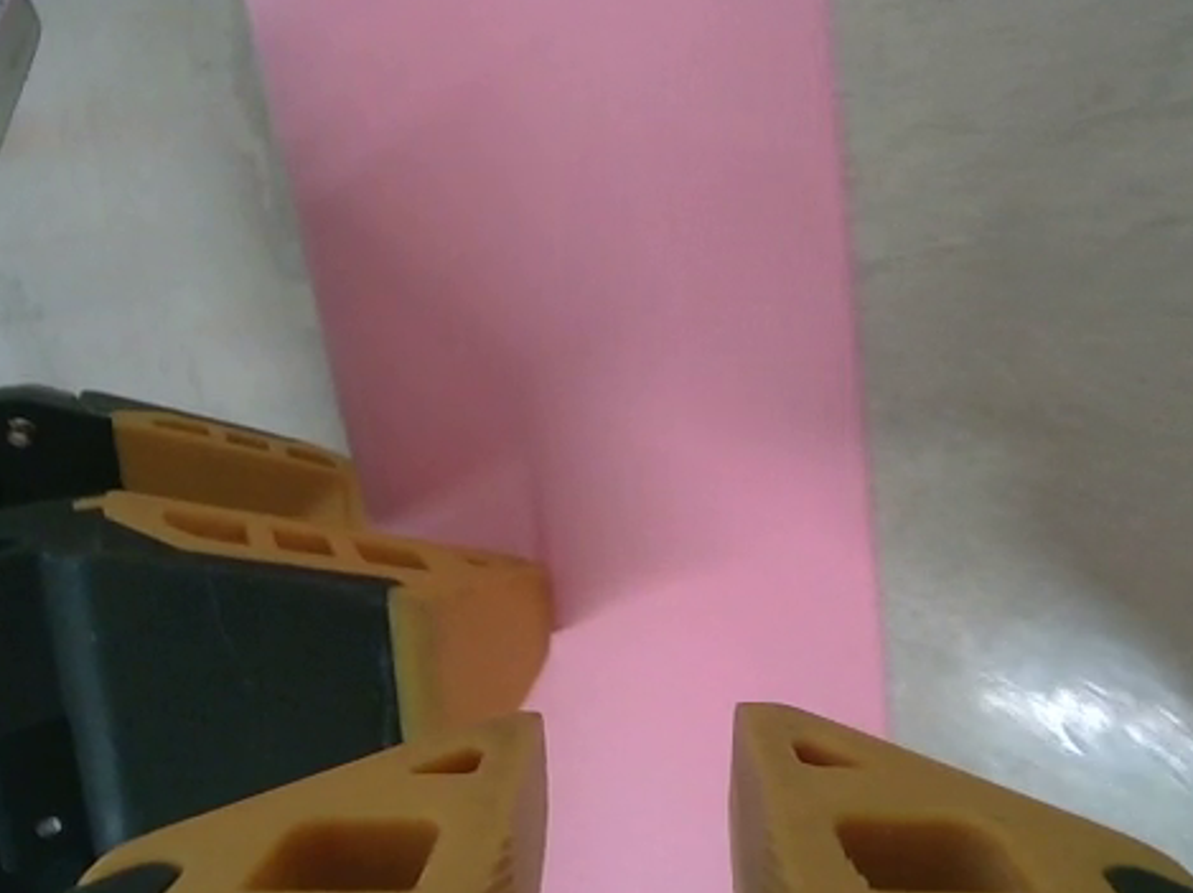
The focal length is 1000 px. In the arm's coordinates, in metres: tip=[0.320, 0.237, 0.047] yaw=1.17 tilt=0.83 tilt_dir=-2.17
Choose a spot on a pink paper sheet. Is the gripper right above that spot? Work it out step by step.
Pink paper sheet: at (535, 1)
Where the gripper would land: (870, 614)
Error right in the image: about -0.056 m
Error up in the image: about 0.069 m
Image right, in the arm's axes = (cos(yaw), sin(yaw)) = (cos(1.17), sin(1.17)) = (0.390, 0.921)
Image up, in the arm's axes = (-sin(yaw), cos(yaw)) = (-0.921, 0.390)
Move = error right * image right + error up * image up = -0.056 * (0.390, 0.921) + 0.069 * (-0.921, 0.390) = (-0.085, -0.025) m
Goal = tip + move = (0.320, 0.237) + (-0.085, -0.025) = (0.235, 0.212) m
Distance to move = sqrt((-0.085)^2 + (-0.025)^2) = 0.089 m
Lined up (within 0.02 m)? 0.089 >= 0.02, so no
